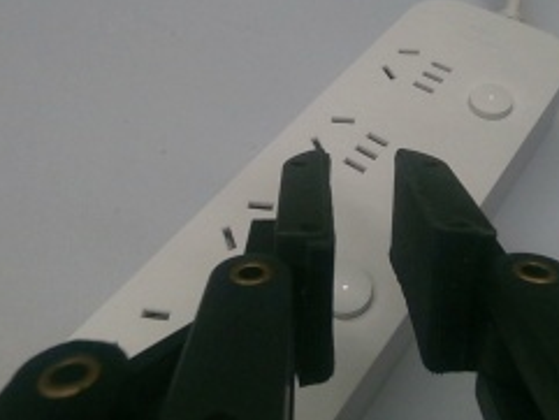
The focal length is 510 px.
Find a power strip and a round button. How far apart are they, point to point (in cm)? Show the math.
Power strip: pixel (448, 93), depth: about 17.6 cm
Round button: pixel (351, 281), depth: about 13.3 cm
Gap across the image: about 6.7 cm
Depth gap = 17.6 - 13.3 = 4.3 cm
Distance = sqrt(gap across the image^2 + depth gap^2) = sqrt(6.7^2 + 4.3^2) = 8.0 cm
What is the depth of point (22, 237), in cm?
18.8
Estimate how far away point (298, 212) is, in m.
0.080
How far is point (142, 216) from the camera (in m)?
0.190
